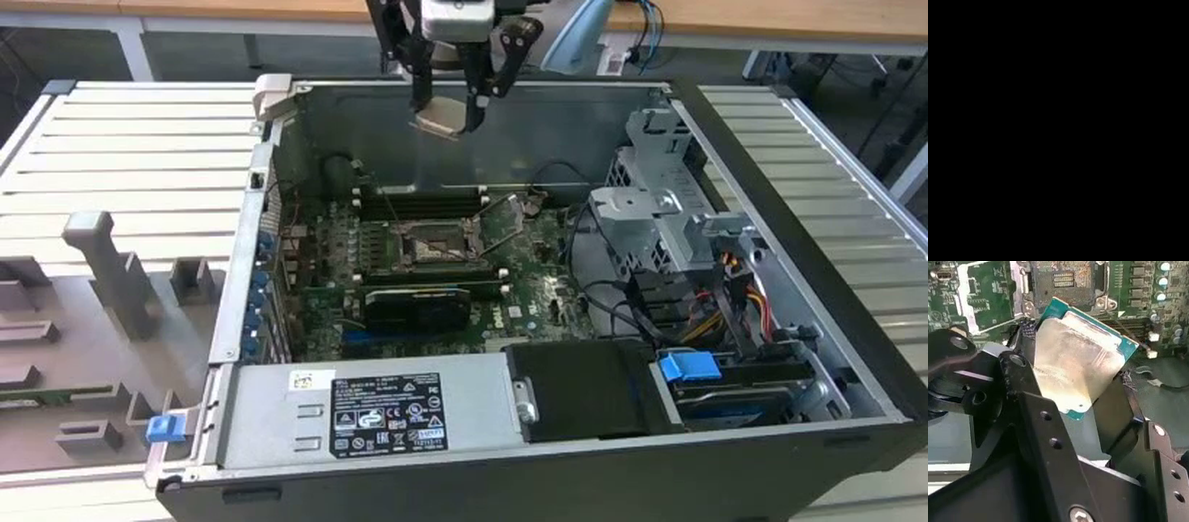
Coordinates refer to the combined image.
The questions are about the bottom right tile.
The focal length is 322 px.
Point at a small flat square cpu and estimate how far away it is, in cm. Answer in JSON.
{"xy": [1076, 363], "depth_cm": 14.5}
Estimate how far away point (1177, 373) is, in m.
0.33
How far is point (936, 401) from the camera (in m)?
0.10
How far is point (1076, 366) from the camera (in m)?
0.15
